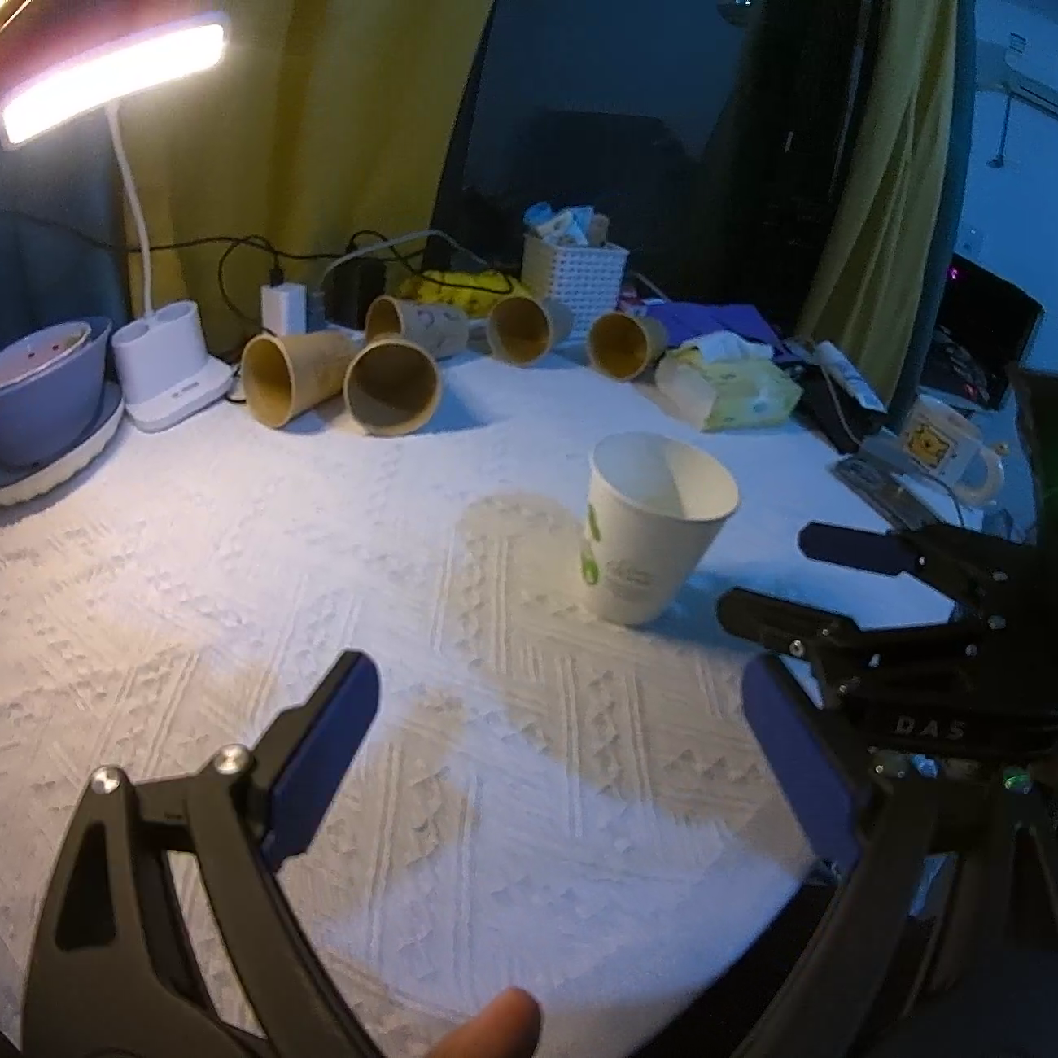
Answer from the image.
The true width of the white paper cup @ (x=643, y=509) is 5.9 cm.
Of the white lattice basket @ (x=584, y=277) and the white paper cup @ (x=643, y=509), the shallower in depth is the white paper cup.
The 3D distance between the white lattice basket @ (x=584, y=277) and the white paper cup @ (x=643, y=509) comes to 42.2 cm.
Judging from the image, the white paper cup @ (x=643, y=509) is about 9.4 cm long.
